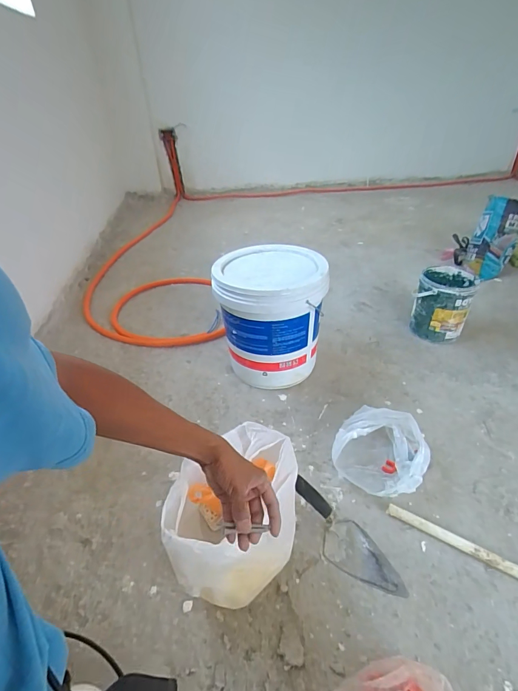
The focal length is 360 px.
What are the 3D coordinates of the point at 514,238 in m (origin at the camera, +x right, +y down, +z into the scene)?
(1.099, -0.459, 1.567)

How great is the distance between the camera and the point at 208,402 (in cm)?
102.4

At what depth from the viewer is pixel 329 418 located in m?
0.952

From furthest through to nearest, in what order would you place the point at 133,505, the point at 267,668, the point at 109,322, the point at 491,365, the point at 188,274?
1. the point at 188,274
2. the point at 109,322
3. the point at 491,365
4. the point at 133,505
5. the point at 267,668

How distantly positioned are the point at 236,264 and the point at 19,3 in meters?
1.546

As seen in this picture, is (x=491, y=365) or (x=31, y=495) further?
(x=491, y=365)

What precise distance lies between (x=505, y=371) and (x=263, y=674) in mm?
994

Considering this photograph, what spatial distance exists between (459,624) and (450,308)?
2.767 ft

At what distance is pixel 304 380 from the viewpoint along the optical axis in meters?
1.066

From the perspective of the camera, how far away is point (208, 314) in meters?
1.407

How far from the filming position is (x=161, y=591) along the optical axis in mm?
644

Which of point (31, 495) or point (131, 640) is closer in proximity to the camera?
point (131, 640)

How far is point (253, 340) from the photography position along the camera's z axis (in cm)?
95.6

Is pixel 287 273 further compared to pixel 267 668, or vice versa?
pixel 287 273

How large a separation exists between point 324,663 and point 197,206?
8.695ft

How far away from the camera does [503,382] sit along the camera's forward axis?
3.427 ft

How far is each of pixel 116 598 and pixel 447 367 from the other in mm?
1025

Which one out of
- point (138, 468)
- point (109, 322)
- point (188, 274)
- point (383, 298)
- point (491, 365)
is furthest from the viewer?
point (188, 274)

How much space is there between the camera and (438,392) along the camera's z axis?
3.369 ft

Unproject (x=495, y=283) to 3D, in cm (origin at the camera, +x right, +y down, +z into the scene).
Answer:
(102.0, -26.5, 156.6)

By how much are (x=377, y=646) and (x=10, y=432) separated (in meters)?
0.645

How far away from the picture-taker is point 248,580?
0.574 m

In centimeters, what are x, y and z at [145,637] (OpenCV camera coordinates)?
(-18.4, 47.1, 58.7)
